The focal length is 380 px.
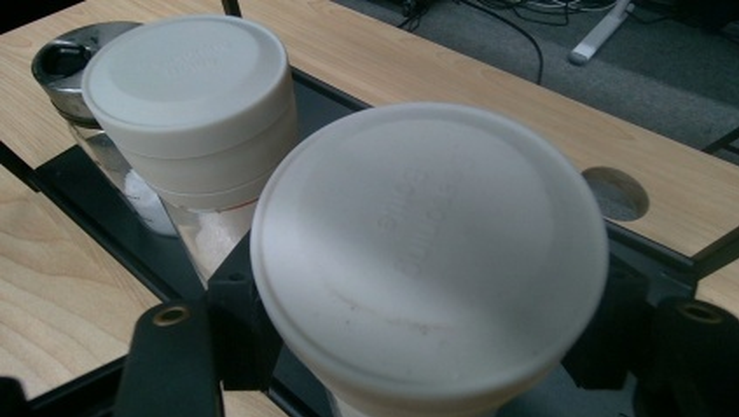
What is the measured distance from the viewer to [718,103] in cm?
146.5

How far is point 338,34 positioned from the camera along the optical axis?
398 mm

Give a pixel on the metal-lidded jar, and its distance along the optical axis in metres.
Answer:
[62,60], 0.162 metres

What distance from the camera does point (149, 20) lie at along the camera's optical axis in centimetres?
40.5

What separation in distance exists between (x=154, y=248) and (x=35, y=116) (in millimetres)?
194

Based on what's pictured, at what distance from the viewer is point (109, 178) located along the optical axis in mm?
199

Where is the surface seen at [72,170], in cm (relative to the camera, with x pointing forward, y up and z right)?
(26.7, 2.7, -21.0)

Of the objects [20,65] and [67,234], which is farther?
[20,65]

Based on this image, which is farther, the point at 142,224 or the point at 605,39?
the point at 605,39

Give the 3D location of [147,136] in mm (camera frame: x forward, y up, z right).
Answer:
(98, 18, -57)

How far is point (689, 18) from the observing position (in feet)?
5.825

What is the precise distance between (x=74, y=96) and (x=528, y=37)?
190.9 cm

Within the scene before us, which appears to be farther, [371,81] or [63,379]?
[371,81]

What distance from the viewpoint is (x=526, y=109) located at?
33.5 centimetres

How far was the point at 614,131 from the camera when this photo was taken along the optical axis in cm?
32.1

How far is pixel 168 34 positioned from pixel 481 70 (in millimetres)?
313

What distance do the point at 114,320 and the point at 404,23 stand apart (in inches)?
70.37

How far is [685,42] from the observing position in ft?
5.614
